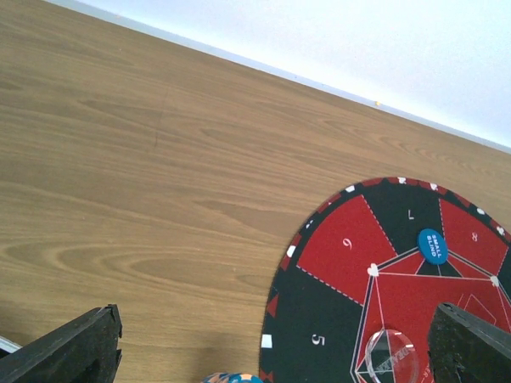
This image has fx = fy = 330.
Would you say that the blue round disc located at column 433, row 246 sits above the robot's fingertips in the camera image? Yes.
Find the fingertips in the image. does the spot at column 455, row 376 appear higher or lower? In the image, the spot at column 455, row 376 appears lower than the fingertips.
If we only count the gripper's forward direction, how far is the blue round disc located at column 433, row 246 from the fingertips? 29.8 cm ahead.
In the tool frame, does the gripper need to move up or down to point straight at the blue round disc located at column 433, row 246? Shift down.
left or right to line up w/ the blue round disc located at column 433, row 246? Right, I think.
